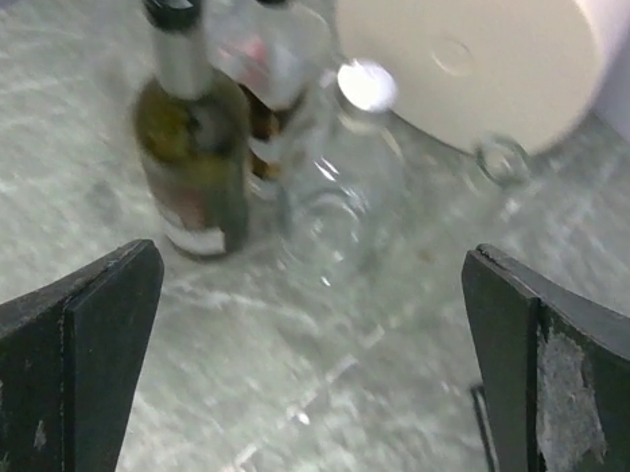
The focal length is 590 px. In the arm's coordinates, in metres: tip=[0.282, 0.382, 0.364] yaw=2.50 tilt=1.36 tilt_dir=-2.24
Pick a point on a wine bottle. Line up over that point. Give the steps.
Wine bottle: pixel (190, 109)
Spot straight below the gripper: (265, 418)
Offset right in the image ≈ -0.058 m
Offset up in the image ≈ 0.141 m
Image right, in the arm's axes = (cos(yaw), sin(yaw)) = (cos(2.50), sin(2.50)) = (-0.801, 0.598)
Image up, in the arm's axes = (-sin(yaw), cos(yaw)) = (-0.598, -0.801)
Move = offset right × image right + offset up × image up = -0.058 × (-0.801, 0.598) + 0.141 × (-0.598, -0.801) = (-0.038, -0.148) m
Target = tip + move = (0.282, 0.382) + (-0.038, -0.148) = (0.244, 0.234) m
Distance to move = √((-0.038)² + (-0.148)²) = 0.153 m
Already lined up (within 0.02 m)? 0.153 ≥ 0.02, so no
